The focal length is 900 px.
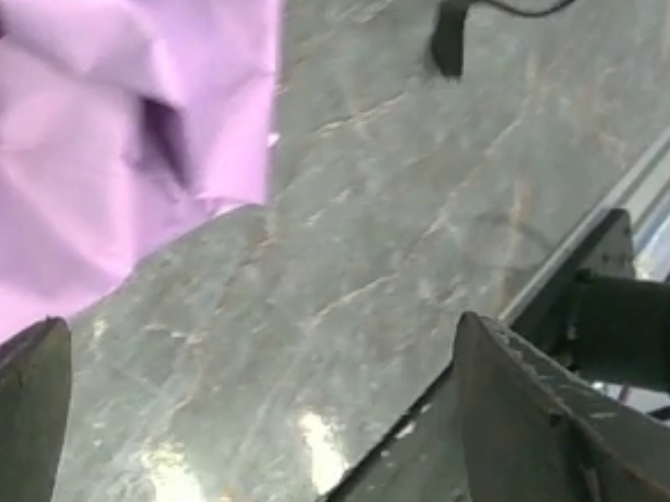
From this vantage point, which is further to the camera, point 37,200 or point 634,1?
point 634,1

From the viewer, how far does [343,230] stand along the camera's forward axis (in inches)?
14.39

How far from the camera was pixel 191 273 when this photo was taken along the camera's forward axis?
29.8 cm

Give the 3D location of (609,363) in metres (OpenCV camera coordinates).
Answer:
(0.153, 0.063, 0.517)

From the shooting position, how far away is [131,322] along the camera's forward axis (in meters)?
0.279

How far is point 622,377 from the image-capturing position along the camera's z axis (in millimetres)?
516

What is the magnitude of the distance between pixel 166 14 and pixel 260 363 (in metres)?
0.165

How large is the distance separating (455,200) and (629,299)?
14.2 centimetres

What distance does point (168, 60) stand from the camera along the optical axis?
0.195 meters

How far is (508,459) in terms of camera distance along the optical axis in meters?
0.120

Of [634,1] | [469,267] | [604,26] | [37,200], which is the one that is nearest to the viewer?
[37,200]

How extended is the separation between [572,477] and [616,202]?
0.544m

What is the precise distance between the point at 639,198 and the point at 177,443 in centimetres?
45.0

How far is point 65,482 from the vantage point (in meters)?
0.263

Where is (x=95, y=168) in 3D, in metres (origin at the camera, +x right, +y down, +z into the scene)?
(-0.059, -0.020, 0.216)

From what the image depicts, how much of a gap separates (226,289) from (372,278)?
92mm

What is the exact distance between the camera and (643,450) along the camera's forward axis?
0.093 m

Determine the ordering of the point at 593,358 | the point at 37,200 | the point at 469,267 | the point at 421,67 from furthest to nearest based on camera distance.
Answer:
the point at 593,358
the point at 469,267
the point at 421,67
the point at 37,200

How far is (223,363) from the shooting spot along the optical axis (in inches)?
12.39

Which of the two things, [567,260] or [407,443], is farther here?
[567,260]

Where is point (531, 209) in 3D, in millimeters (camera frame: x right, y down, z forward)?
(108, -23, 507)

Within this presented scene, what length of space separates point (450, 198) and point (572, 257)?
0.491 feet

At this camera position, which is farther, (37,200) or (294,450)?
(294,450)
